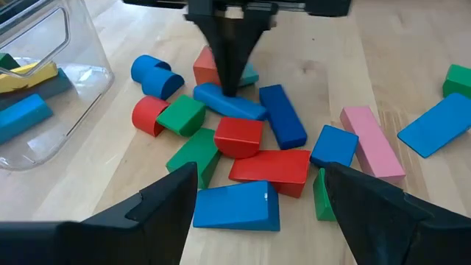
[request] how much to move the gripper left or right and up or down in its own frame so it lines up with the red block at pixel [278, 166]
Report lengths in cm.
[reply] Right: 2 cm and down: 3 cm
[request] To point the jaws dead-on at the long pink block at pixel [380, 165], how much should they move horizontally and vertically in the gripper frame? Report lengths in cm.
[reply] Right: 10 cm and down: 3 cm
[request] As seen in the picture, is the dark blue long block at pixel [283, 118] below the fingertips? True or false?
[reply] False
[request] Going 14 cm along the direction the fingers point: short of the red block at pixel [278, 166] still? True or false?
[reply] False
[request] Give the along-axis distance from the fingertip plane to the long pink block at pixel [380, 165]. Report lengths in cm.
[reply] Roughly 7 cm
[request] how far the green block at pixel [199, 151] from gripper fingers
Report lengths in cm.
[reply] Roughly 10 cm
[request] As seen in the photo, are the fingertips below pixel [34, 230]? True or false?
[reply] False
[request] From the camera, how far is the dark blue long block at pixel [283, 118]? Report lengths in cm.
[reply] Roughly 22 cm
